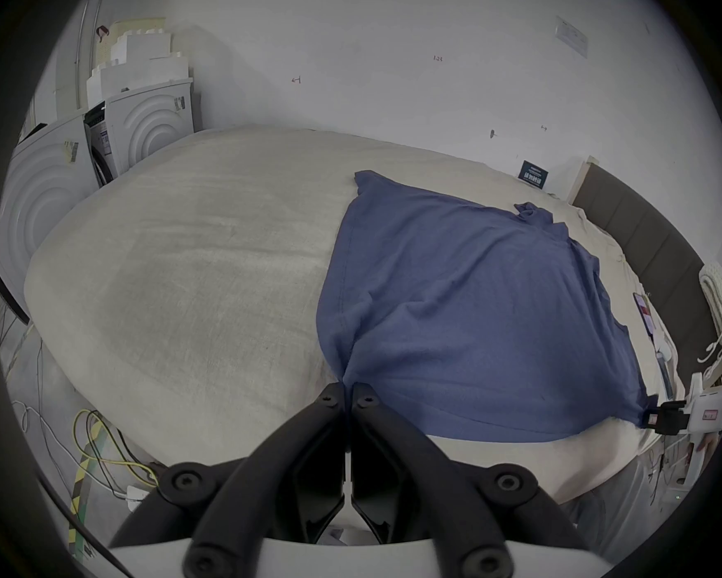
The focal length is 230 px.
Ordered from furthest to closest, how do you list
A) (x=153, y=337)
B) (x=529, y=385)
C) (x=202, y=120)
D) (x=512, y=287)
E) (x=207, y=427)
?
(x=202, y=120)
(x=512, y=287)
(x=529, y=385)
(x=153, y=337)
(x=207, y=427)

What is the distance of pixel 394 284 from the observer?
276 millimetres

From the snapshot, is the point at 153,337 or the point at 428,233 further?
the point at 428,233

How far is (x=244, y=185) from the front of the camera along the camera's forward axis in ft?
1.345

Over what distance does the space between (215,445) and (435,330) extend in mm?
230

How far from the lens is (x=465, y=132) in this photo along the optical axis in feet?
2.933

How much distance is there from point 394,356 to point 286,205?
0.310 meters

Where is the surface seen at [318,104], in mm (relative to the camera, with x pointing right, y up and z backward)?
(-194, 896, -893)

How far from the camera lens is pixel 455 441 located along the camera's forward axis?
6.52 inches

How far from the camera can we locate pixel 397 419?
78mm

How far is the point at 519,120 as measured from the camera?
77.0cm

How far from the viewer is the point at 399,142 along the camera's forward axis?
38.85 inches

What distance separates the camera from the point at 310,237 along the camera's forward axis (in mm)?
321

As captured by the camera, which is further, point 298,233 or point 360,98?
point 360,98

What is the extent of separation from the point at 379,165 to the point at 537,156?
38.94 inches

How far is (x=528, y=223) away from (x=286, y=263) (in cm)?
58.4

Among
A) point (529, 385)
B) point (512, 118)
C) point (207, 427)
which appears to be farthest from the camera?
point (512, 118)

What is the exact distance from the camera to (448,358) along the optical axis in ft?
0.701

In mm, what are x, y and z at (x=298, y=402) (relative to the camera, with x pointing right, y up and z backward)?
(-50, -95, -176)

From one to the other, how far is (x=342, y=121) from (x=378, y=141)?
242 mm

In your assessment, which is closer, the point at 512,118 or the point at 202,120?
the point at 512,118

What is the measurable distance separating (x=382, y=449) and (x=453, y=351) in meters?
0.175

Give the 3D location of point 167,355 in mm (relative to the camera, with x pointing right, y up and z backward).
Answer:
(-188, -68, -171)
